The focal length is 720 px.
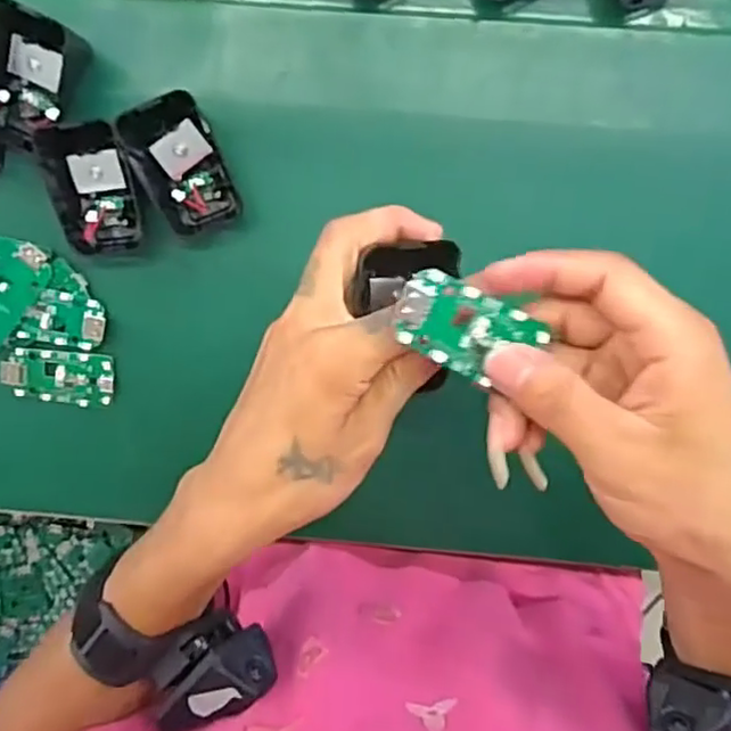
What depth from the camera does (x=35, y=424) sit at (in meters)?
0.420

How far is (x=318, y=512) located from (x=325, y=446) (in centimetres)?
3.1

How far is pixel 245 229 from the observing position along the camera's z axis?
0.401m

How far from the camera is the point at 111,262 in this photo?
1.307ft

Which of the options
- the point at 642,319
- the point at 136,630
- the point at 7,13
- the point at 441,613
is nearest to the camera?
the point at 642,319

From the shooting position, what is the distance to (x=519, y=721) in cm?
31.4

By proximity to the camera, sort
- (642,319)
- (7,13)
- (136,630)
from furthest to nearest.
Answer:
(7,13) → (136,630) → (642,319)

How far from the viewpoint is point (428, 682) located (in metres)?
0.337

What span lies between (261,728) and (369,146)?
0.947ft

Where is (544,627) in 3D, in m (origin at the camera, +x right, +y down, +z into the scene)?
(0.105, 0.154, 0.419)

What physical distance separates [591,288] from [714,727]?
0.178 meters

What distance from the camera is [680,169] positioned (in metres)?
0.382

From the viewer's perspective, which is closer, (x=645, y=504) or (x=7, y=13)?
(x=645, y=504)

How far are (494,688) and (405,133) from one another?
0.934 feet

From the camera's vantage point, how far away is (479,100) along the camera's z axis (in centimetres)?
38.1

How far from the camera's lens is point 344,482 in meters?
0.291

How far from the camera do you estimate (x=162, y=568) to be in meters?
0.300

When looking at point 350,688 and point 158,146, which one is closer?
point 350,688

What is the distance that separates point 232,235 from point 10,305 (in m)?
0.130

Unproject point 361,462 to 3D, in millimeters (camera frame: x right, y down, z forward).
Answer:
(-2, 40, 292)

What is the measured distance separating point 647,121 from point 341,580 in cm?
30.3

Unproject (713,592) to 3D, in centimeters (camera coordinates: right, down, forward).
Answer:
(13.5, 8.8, 27.8)

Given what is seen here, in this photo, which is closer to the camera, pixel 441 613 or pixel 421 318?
pixel 421 318
